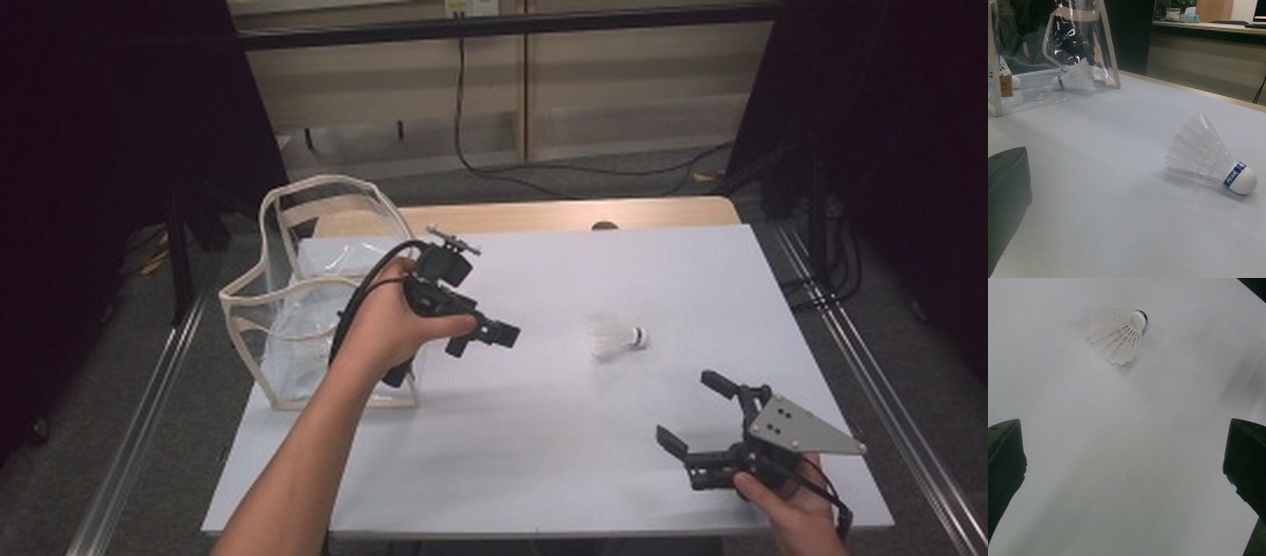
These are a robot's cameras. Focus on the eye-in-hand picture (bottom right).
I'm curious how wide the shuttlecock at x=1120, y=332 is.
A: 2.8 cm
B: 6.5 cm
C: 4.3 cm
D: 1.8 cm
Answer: B: 6.5 cm
